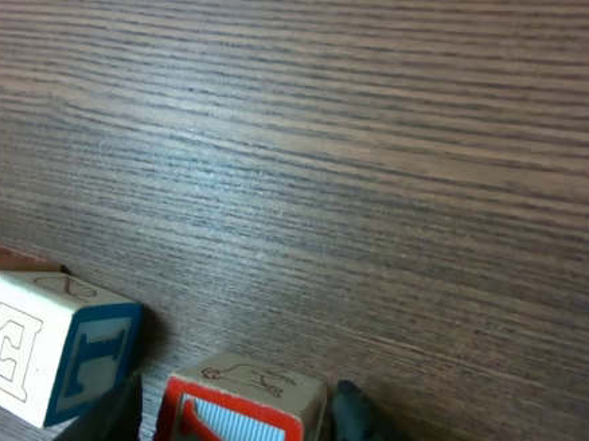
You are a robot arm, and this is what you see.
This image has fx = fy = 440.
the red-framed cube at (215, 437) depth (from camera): 3 inches.
